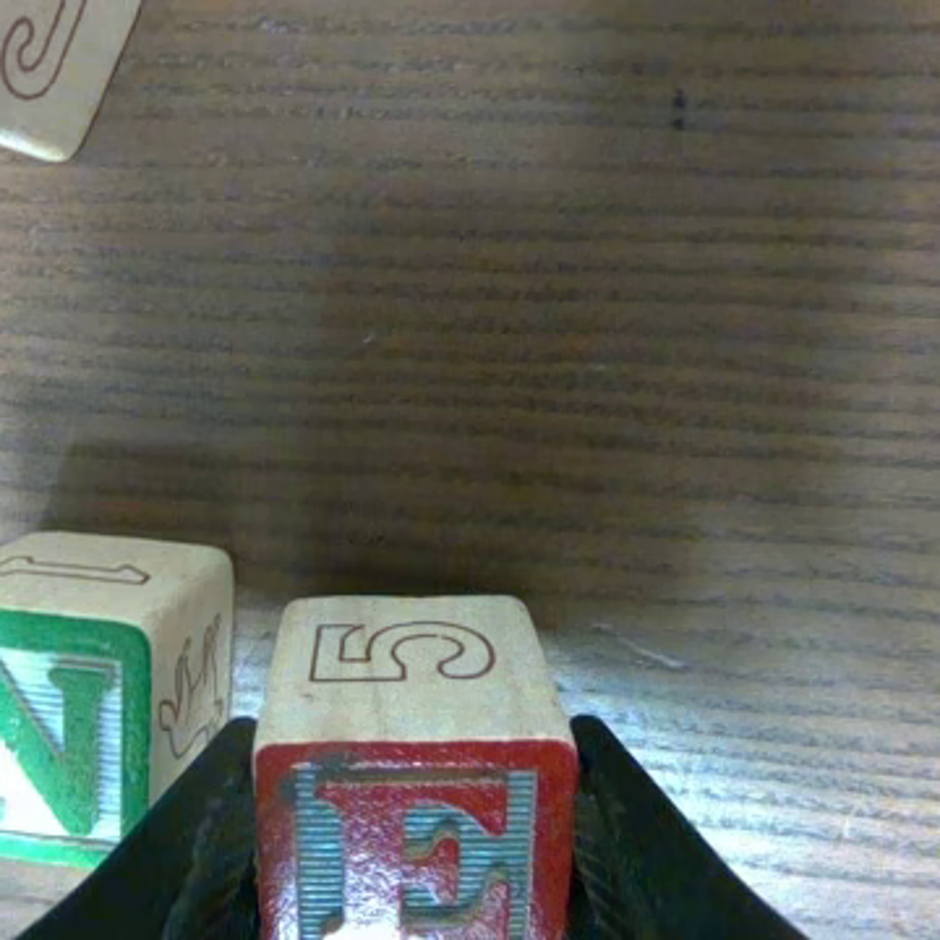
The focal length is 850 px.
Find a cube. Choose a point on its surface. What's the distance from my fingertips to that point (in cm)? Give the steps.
Where the fingertips would meet: pixel (390, 771), depth ~ 9.5 cm
Cube: pixel (58, 648), depth ~ 8.9 cm
Ahead = object depth - fingertip depth = 8.9 - 9.5 = -0.6 cm
Right of the fingertips ~ -3.5 cm
Down from the fingertips ~ -1.5 cm
Straight-line distance = sqrt(ahead**2 + right**2 + down**2) = sqrt((-0.6)**2 + (-3.5)**2 + (-1.5)**2) = 3.9 cm
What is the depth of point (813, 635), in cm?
11.0
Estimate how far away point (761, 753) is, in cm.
11.4
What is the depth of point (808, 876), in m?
0.116
